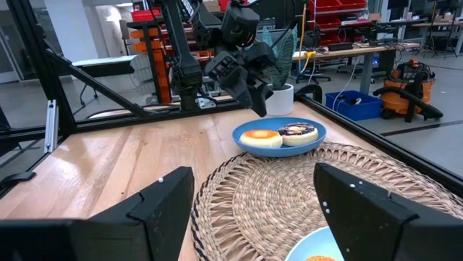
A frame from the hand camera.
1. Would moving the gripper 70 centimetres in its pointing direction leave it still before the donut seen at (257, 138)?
no
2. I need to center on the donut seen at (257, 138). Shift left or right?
right
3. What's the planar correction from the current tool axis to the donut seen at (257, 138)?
right by 3.7 centimetres, down by 11.5 centimetres
